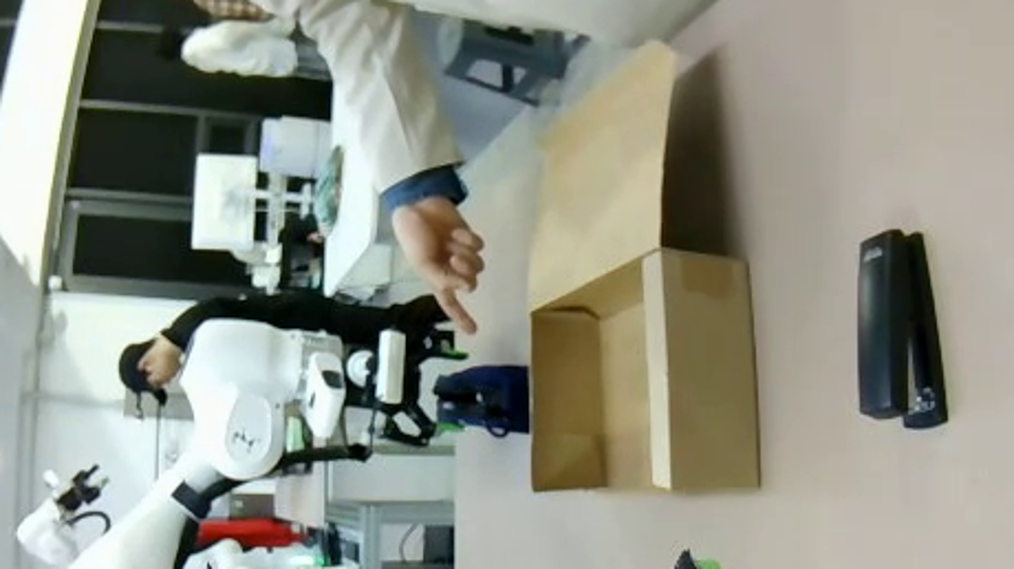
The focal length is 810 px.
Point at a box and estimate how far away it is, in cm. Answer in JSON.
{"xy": [684, 433], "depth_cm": 56.6}
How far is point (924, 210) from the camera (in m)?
0.436
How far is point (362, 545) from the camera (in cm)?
238.8
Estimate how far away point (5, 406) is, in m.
5.104
